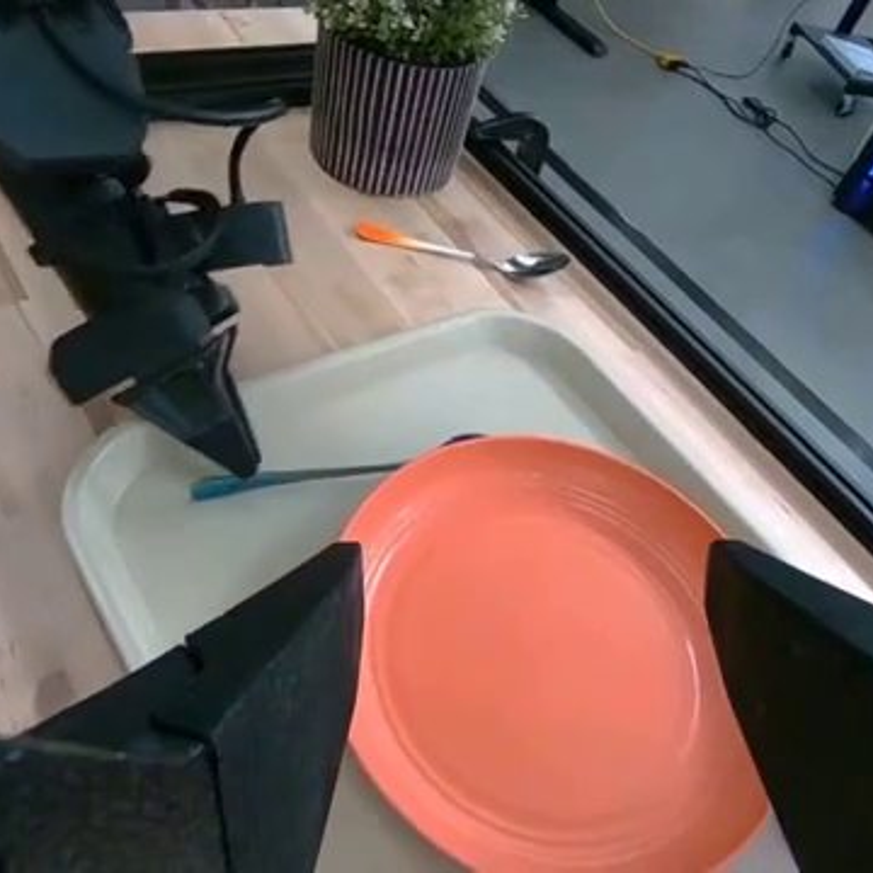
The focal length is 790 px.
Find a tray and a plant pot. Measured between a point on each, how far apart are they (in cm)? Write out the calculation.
Tray: pixel (481, 374), depth ≈ 57.8 cm
Plant pot: pixel (389, 105), depth ≈ 63.7 cm
Difference in the image plane ≈ 23.5 cm
Depth difference = 63.7 - 57.8 = 5.9 cm
Total distance = √(difference in the image plane² + depth difference²) = √(23.5² + 5.9²) = 24.2 cm
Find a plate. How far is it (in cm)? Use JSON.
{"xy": [544, 738], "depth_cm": 40.7}
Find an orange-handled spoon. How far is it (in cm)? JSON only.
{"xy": [529, 265], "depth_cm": 67.2}
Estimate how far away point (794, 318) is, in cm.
265.4
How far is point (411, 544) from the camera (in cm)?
46.4
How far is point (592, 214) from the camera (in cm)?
259.4
